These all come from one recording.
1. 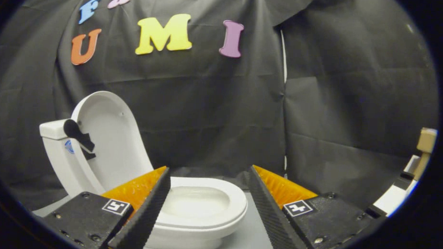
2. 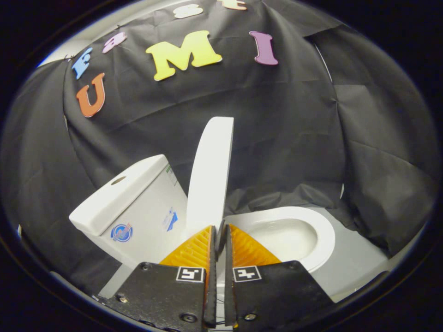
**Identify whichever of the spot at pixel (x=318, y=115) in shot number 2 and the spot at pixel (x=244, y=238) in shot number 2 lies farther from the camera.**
the spot at pixel (x=318, y=115) in shot number 2

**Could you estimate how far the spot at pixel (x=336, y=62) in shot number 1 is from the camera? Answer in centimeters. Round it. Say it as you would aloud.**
forty-eight centimetres

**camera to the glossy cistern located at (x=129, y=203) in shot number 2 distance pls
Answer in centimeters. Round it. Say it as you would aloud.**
twenty-six centimetres

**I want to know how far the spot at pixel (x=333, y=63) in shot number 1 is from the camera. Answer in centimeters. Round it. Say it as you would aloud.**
fifty centimetres

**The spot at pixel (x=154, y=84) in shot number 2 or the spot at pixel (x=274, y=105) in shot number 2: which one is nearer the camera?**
the spot at pixel (x=154, y=84) in shot number 2

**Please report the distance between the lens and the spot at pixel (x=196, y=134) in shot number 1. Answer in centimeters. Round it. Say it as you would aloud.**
one hundred seven centimetres

